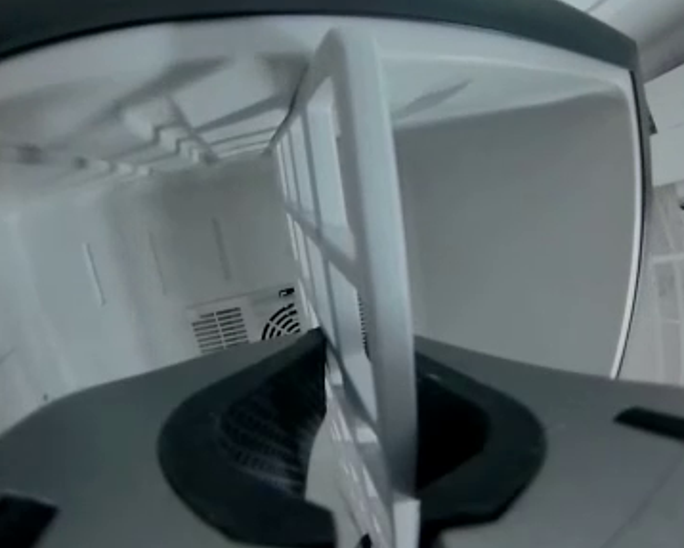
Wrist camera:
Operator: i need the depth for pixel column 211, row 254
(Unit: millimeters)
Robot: 245
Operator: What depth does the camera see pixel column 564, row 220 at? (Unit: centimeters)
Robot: 14.3
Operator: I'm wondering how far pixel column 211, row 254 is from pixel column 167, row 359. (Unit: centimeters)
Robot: 11.5
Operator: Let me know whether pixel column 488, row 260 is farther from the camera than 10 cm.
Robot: Yes.
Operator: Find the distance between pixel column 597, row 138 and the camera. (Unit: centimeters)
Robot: 10.6
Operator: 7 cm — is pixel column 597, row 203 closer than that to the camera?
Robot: No.
